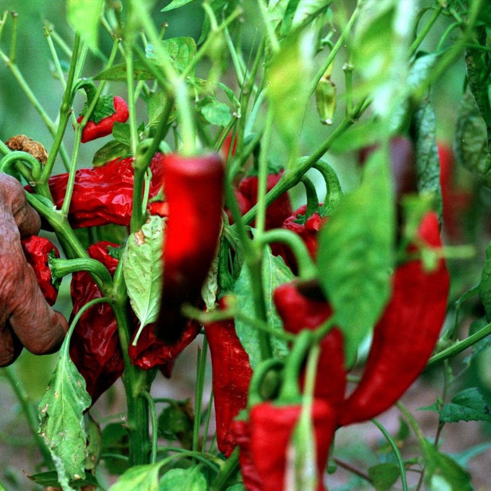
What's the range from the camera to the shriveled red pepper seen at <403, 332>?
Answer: 0.571 metres or so.
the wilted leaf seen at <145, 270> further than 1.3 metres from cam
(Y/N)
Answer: N
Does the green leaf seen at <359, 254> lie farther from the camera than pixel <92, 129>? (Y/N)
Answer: N
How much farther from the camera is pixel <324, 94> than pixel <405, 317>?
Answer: My estimate is 0.139 metres.
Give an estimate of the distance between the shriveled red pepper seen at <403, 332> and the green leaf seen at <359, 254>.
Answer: Looks like 0.090 metres.
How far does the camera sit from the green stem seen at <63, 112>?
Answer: 0.748 metres or so.
